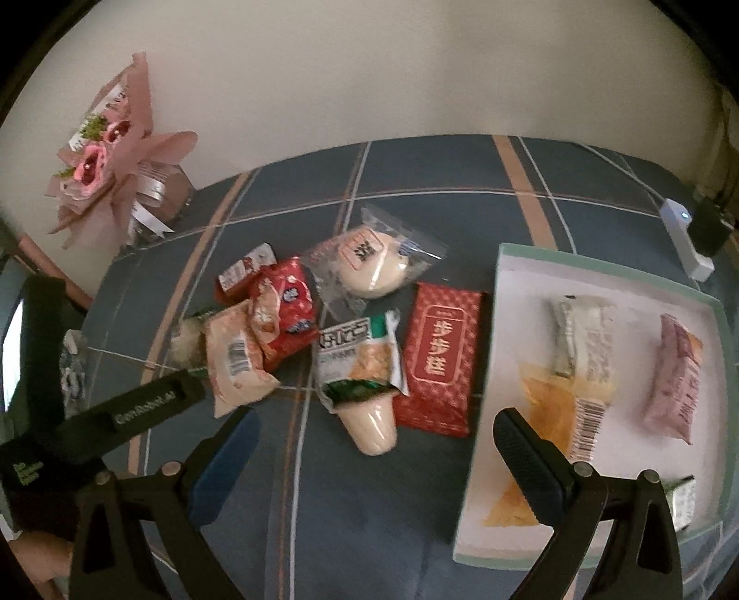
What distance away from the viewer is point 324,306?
25.3cm

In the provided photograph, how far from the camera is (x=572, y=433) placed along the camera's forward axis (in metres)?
0.12

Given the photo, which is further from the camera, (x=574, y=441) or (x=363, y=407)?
(x=363, y=407)

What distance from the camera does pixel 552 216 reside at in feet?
0.81

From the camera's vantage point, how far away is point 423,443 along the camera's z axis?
0.18 metres

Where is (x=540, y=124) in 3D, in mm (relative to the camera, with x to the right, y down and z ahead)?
(261, -312, 304)

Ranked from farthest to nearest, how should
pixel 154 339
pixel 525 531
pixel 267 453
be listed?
pixel 154 339 > pixel 267 453 > pixel 525 531

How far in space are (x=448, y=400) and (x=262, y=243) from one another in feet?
0.90

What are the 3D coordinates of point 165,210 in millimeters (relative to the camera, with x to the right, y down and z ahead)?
(-374, -203, 376)

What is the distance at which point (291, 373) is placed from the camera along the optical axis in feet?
0.75

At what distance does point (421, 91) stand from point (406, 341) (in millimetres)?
364

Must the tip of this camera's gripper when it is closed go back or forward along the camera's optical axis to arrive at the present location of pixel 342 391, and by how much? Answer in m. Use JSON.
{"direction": "forward", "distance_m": 0.057}

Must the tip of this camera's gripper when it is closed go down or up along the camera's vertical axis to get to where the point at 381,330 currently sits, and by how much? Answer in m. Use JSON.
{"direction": "up", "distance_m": 0.032}

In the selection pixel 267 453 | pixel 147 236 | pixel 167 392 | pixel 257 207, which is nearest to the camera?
pixel 167 392

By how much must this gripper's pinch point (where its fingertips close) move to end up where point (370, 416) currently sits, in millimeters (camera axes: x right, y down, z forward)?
(-4, 20, 39)

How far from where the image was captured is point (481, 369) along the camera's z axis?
0.20 metres

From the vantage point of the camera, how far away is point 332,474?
0.18m

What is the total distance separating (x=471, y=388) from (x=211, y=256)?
1.157ft

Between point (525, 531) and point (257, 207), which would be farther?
point (257, 207)

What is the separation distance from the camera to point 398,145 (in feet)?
1.19

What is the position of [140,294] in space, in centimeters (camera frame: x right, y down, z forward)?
(-38.8, -4.9, 35.0)

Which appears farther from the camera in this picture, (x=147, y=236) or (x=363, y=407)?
(x=147, y=236)

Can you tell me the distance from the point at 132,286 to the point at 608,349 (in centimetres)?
65.6

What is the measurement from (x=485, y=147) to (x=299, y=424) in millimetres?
415

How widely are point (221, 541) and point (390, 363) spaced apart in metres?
0.22

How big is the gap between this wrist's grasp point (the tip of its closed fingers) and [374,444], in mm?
57

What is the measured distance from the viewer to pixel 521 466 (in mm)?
79
